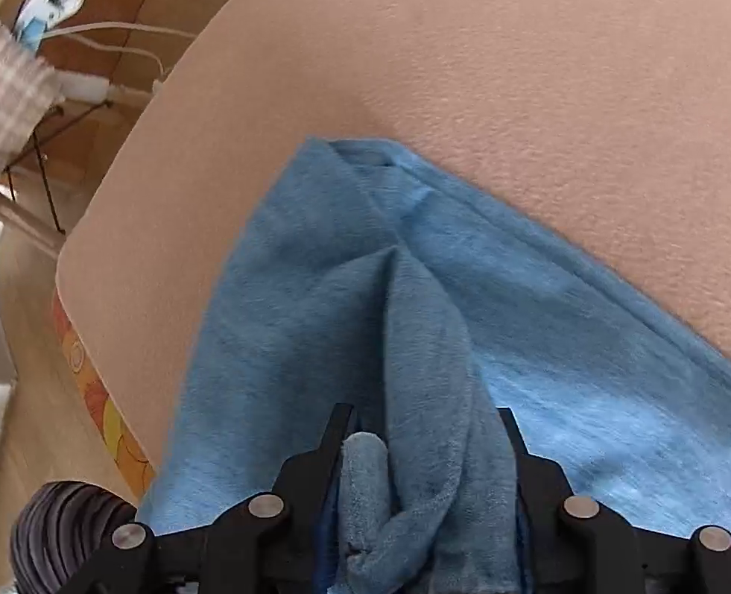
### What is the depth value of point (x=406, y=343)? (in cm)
11.9 centimetres

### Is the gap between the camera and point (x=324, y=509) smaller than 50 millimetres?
no

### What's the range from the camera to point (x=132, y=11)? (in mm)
1121 millimetres

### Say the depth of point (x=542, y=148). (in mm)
165 millimetres

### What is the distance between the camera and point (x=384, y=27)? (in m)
0.211 metres

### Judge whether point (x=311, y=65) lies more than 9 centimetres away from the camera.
yes

